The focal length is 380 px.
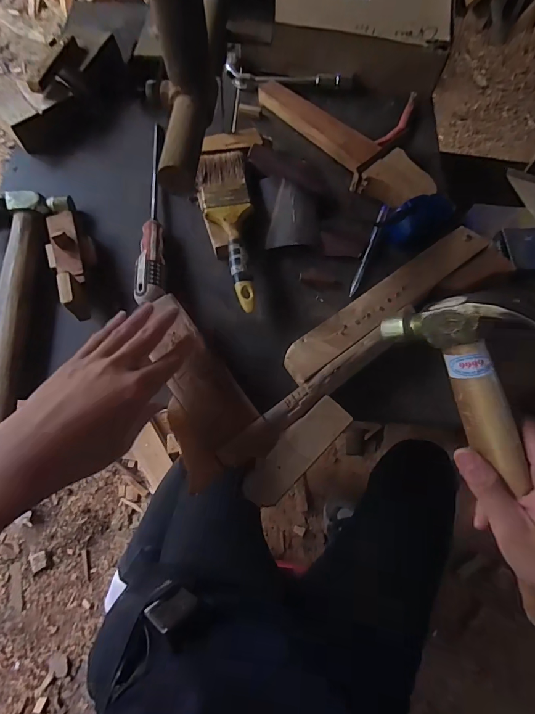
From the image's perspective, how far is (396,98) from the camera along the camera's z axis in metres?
0.596

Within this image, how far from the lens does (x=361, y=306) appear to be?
40.4 centimetres

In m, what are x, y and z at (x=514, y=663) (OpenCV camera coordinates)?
(0.644, 0.798, 0.985)

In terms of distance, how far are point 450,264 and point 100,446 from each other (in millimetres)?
402

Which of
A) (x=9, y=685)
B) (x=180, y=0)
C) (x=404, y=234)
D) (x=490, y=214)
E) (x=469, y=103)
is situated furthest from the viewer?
(x=469, y=103)

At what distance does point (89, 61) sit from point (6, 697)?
152.6 centimetres

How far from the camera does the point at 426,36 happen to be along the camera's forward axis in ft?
1.793

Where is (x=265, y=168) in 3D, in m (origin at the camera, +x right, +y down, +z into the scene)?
(-0.002, -0.242, 0.486)

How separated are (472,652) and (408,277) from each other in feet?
3.905

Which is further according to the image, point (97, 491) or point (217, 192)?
point (97, 491)

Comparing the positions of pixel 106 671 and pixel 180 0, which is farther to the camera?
pixel 106 671

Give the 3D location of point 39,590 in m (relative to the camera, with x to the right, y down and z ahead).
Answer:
(-0.678, 0.694, 1.124)

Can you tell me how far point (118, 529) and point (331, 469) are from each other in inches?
27.16

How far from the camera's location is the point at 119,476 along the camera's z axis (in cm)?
122.2

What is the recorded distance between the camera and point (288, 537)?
1133mm

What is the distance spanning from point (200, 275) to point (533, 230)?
1.332 feet

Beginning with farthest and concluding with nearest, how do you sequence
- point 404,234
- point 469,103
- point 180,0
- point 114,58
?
point 469,103
point 114,58
point 404,234
point 180,0

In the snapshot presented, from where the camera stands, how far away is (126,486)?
3.978ft

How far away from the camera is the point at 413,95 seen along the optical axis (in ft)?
1.906

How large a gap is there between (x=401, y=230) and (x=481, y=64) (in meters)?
2.427

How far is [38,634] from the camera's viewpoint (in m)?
1.085

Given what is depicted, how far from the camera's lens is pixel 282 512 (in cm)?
114.4
